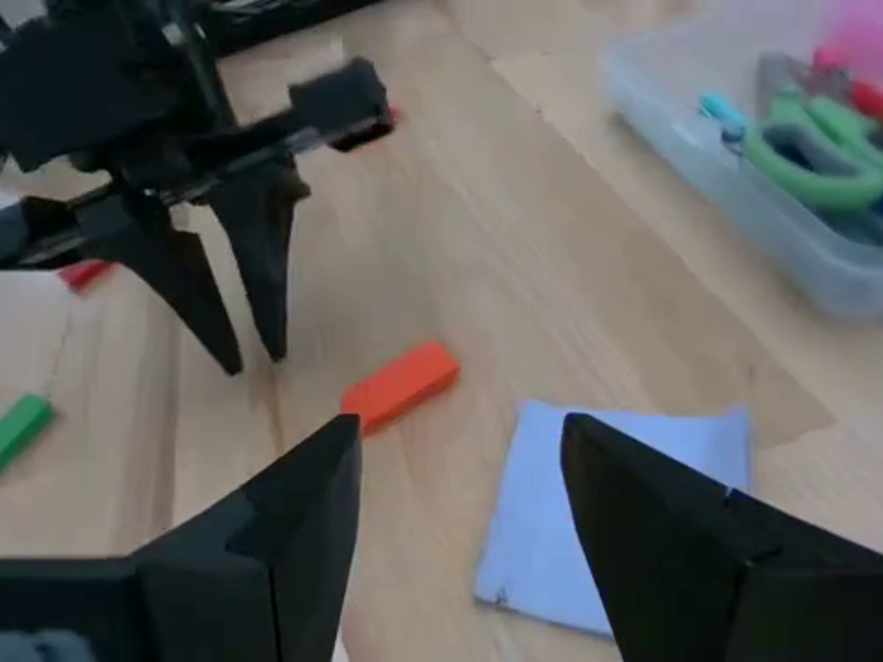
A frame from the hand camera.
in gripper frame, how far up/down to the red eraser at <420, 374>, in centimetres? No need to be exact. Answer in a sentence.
For the arm to point straight at the red eraser at <420, 374>, its up/down shift in the gripper's own frame is 4 centimetres down.

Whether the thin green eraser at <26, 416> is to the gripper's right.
no

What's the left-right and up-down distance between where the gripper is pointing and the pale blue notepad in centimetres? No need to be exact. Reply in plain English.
3 centimetres to the right and 8 centimetres down in the tool frame.

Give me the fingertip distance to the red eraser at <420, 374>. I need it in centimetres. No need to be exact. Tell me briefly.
About 13 centimetres from the red eraser at <420, 374>.

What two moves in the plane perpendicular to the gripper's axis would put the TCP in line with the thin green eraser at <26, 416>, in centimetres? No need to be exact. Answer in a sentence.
To line the gripper up with the thin green eraser at <26, 416> in its own frame, it should move 19 centimetres to the left and 8 centimetres down.

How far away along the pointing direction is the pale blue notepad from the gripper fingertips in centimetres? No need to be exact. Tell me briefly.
The pale blue notepad: 5 centimetres.

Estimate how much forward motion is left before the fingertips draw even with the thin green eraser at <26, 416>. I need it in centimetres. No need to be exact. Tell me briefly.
Estimated 15 centimetres.

